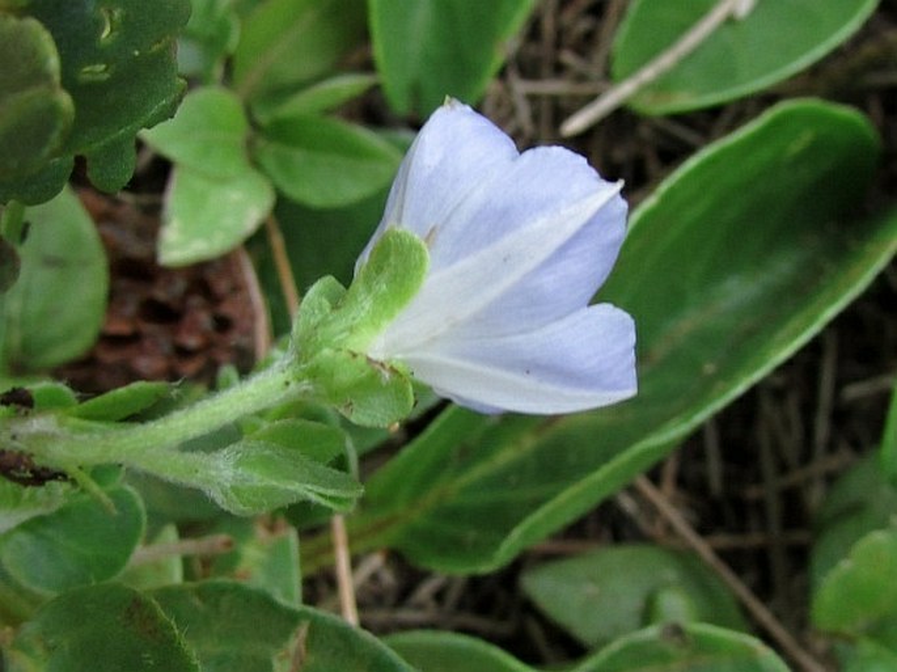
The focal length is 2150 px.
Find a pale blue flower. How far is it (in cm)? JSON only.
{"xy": [508, 271], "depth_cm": 10.4}
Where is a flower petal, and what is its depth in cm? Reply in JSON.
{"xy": [485, 278], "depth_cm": 10.4}
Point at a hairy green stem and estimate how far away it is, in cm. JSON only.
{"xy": [157, 431], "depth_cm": 10.5}
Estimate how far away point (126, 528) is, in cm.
12.2
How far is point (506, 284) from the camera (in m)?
0.104
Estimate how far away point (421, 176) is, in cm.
10.5
